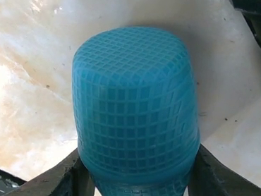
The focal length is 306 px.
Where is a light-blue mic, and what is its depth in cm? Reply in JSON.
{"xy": [136, 100], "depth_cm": 8.9}
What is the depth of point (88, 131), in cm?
9.8
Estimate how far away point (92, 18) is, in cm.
11.3
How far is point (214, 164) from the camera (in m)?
0.106
